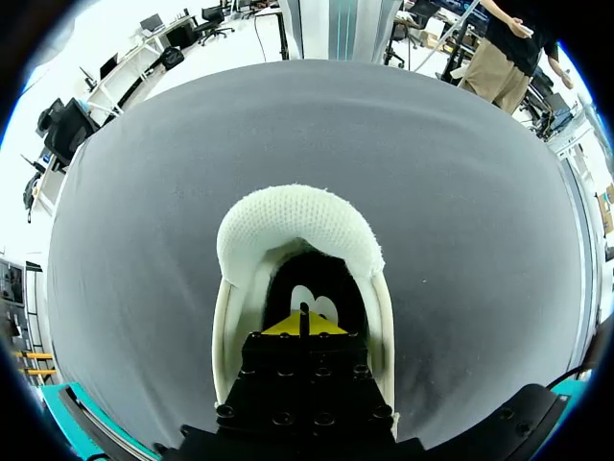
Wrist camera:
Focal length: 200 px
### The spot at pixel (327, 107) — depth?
About 0.205m.

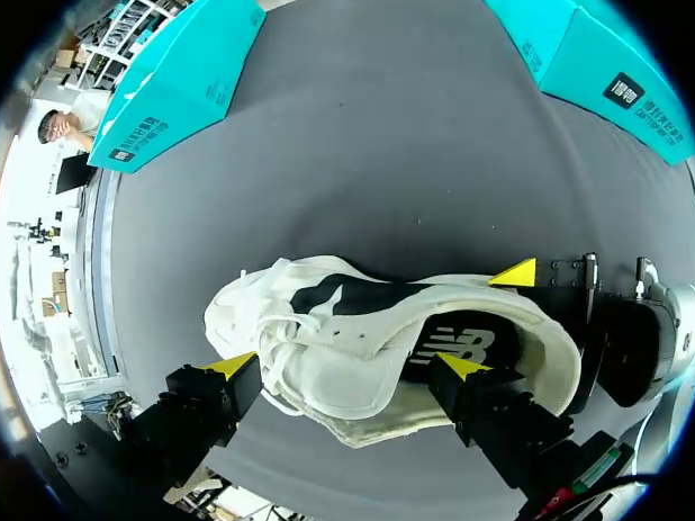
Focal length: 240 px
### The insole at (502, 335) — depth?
About 0.136m.

